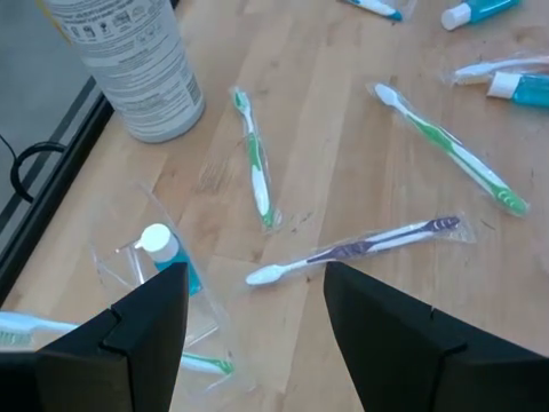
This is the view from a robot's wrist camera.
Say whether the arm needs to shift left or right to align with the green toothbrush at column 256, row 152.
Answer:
right
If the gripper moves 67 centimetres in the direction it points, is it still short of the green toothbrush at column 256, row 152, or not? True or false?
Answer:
False
